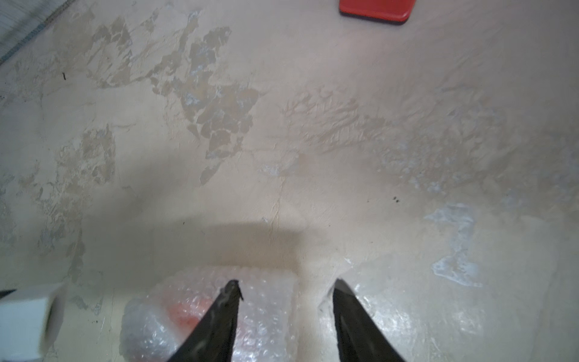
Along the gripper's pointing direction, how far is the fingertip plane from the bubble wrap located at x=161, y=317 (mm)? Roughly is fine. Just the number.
34
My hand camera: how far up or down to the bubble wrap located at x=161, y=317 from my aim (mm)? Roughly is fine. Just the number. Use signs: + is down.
74
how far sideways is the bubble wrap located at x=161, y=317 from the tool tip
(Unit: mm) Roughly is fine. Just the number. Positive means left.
99
